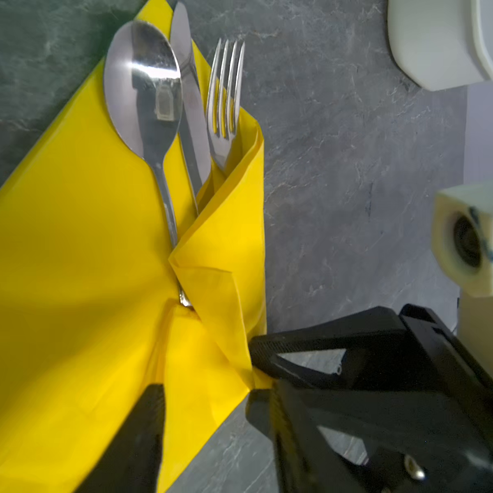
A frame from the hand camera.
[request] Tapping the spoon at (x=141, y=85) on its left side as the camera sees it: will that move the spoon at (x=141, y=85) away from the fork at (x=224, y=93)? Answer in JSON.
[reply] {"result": "no"}
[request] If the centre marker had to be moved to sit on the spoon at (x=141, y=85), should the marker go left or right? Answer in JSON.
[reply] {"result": "left"}
